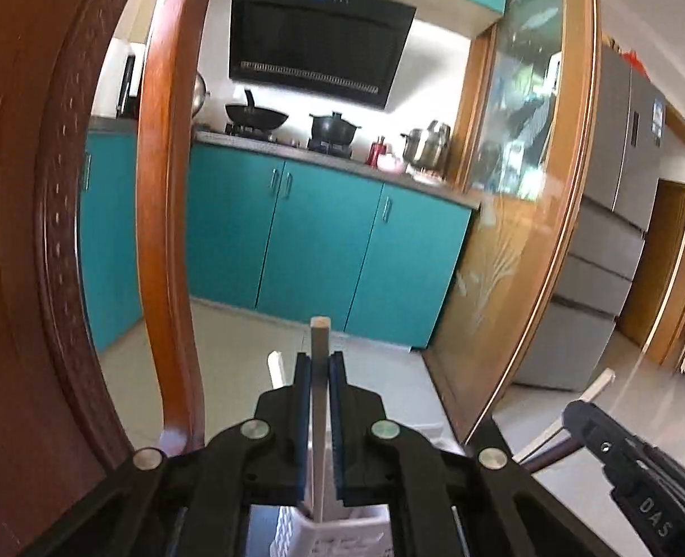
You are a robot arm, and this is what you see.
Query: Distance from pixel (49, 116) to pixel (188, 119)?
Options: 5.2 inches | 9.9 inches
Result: 5.2 inches
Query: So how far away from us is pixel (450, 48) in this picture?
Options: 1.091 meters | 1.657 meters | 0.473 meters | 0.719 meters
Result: 1.657 meters
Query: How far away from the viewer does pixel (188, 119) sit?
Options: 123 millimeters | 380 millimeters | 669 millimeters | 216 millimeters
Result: 216 millimeters
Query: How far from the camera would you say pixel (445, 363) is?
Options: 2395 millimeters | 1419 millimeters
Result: 1419 millimeters
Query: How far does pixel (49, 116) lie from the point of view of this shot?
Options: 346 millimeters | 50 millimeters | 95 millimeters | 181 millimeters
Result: 95 millimeters
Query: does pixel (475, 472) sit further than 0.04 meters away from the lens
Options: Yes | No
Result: Yes
